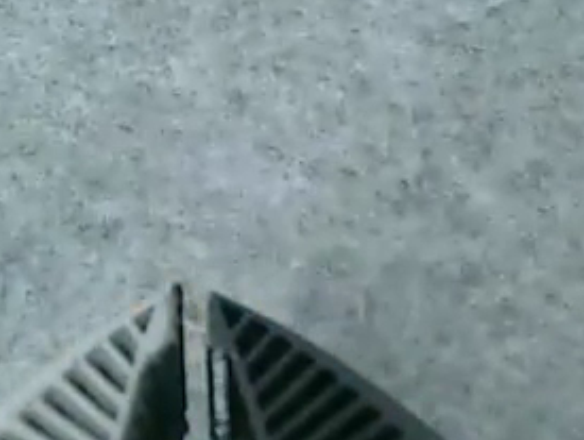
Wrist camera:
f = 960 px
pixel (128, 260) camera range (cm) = 20.1
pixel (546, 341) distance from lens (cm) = 22.0
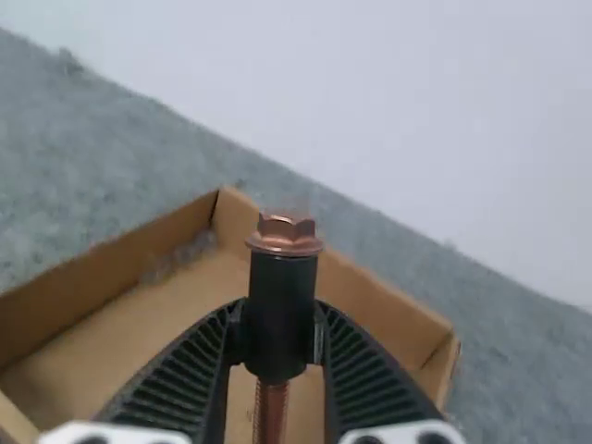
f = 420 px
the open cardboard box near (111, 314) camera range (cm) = 24.7
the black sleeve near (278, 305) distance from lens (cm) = 11.6
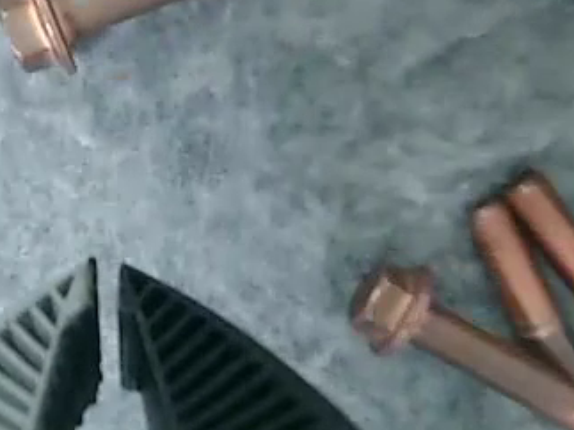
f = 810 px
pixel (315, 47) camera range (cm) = 15.4
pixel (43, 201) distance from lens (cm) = 15.1
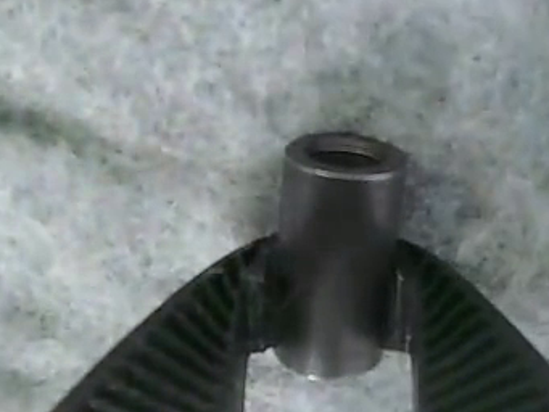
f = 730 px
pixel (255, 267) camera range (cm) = 11.7
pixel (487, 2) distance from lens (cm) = 10.8
